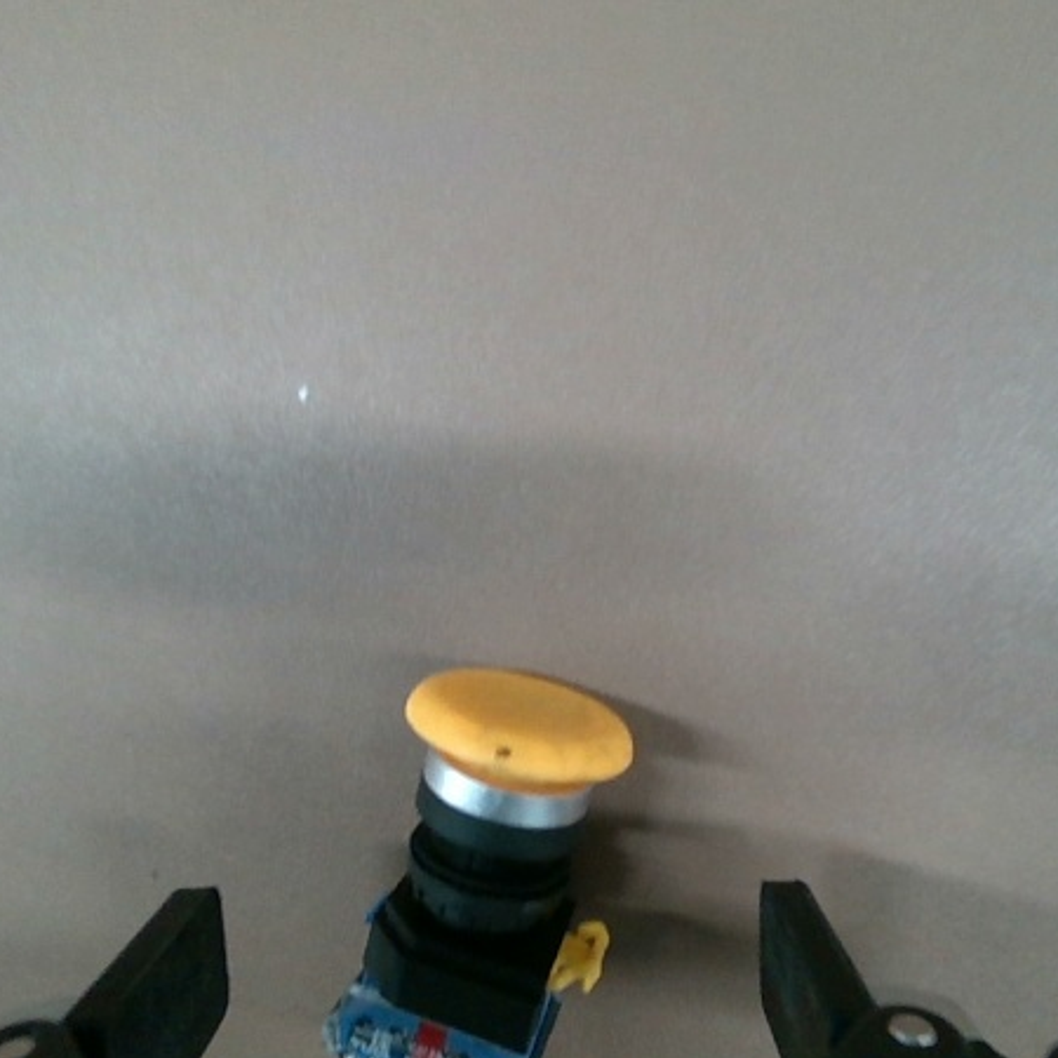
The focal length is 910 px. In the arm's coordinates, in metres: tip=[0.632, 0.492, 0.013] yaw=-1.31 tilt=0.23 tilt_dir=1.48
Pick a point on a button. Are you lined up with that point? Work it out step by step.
Button: at (501, 906)
Where the gripper would land: (493, 899)
Gap right in the picture ≈ 0.005 m
Gap up in the picture ≈ 0.004 m
Picture right, in the arm's axes = (cos(yaw), sin(yaw)) = (cos(-1.31), sin(-1.31)) = (0.258, -0.966)
Picture up, in the arm's axes = (-sin(yaw), cos(yaw)) = (0.966, 0.258)
Move = gap right · picture right + gap up · picture up = 0.005 · (0.258, -0.966) + 0.004 · (0.966, 0.258) = (0.005, -0.004) m
Goal = tip + move = (0.632, 0.492) + (0.005, -0.004) = (0.637, 0.488) m
Distance to move = √(0.005² + (-0.004)²) = 0.006 m
Lined up (within 0.02 m)? 0.006 < 0.02, so yes
